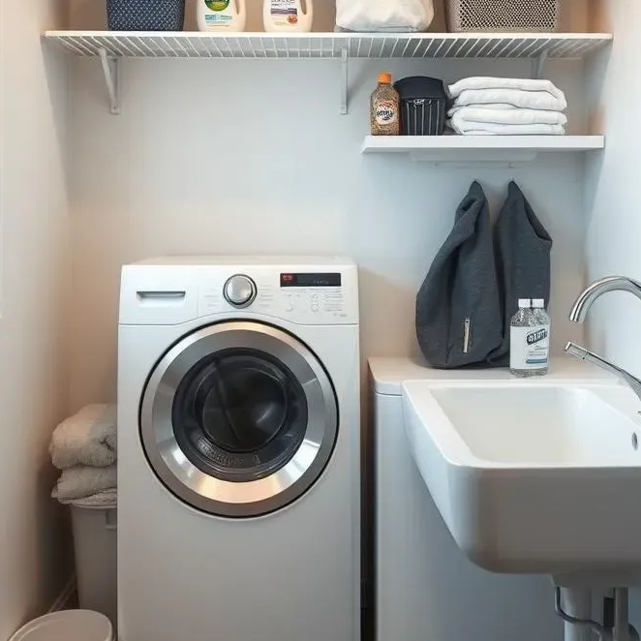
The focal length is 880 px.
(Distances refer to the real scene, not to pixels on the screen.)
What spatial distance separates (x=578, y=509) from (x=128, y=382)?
1215mm

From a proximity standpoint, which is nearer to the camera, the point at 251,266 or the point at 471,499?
the point at 471,499

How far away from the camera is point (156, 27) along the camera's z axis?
95.4 inches

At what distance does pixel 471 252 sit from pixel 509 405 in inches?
19.9

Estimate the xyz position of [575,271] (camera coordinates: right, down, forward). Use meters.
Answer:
(0.81, -0.16, 2.77)

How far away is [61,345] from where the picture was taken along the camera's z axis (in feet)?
8.98

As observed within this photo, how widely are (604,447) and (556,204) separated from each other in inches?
36.3

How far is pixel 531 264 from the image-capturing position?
103 inches

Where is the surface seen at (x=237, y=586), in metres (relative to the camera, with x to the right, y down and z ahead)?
(-0.21, 0.69, 2.36)

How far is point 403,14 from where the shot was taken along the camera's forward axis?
2351 millimetres

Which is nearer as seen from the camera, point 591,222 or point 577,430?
point 577,430

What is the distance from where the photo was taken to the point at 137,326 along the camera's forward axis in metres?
2.31

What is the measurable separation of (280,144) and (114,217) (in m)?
0.56

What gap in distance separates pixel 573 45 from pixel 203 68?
1.12m

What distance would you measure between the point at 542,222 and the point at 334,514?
3.70ft

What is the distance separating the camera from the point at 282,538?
2342 millimetres

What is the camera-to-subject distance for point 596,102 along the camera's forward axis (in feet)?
8.60

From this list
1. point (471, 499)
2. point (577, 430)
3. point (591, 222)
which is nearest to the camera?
point (471, 499)

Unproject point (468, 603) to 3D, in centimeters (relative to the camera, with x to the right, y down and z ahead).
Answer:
(38, 73, 233)

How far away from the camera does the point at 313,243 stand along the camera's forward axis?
2.78 metres

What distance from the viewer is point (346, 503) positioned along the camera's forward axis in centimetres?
235

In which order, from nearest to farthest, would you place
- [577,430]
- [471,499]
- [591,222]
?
[471,499], [577,430], [591,222]
